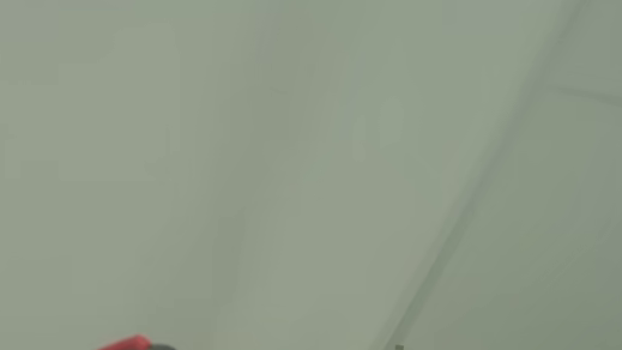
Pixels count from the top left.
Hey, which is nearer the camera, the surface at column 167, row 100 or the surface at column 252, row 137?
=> The surface at column 167, row 100
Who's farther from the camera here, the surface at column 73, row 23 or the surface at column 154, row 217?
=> The surface at column 154, row 217
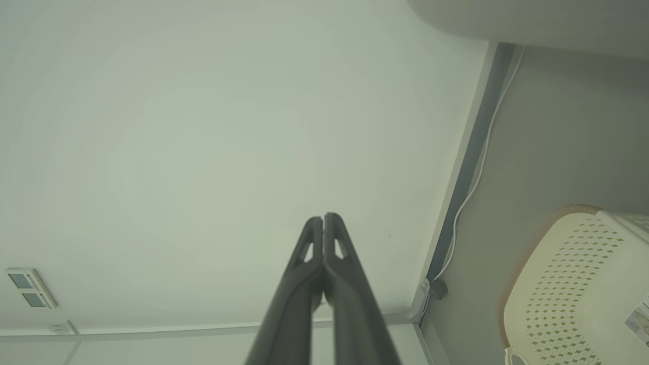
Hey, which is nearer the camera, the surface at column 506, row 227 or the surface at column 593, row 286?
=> The surface at column 593, row 286
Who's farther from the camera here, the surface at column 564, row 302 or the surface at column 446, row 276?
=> The surface at column 446, row 276
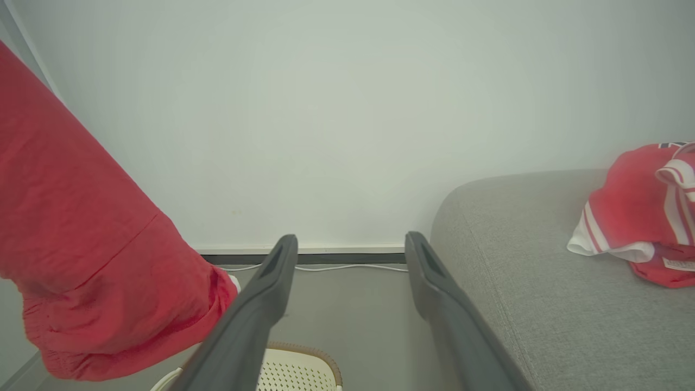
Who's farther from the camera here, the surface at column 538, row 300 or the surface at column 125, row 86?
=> The surface at column 125, row 86
